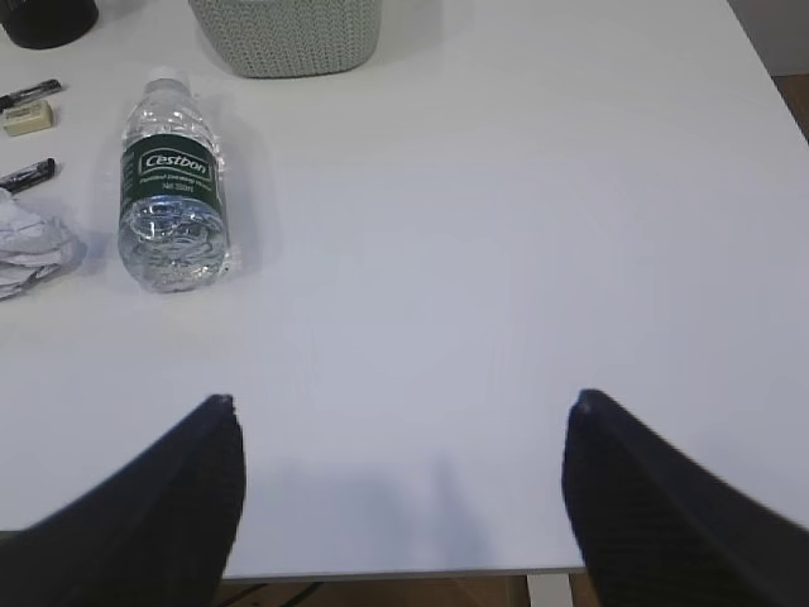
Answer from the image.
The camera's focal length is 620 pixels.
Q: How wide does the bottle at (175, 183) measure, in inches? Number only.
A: 2.6
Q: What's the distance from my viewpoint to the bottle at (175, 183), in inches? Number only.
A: 14.5
